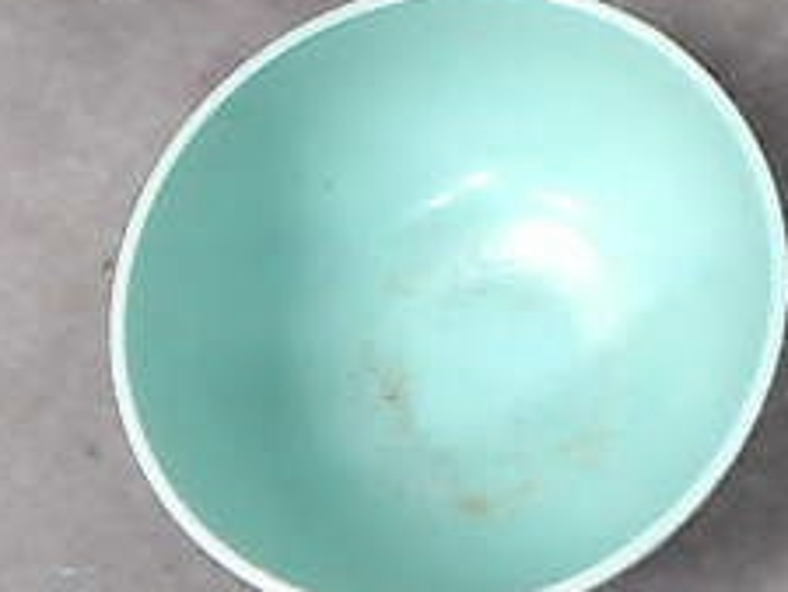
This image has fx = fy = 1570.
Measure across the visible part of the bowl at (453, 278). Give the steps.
Real size ≈ 12.4 cm
Edge pixels: (113, 304), (786, 304)
Size in the image = 786 − 113 = 673 px
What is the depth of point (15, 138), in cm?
38.7
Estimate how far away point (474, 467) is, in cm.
32.0
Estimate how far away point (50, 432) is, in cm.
35.8
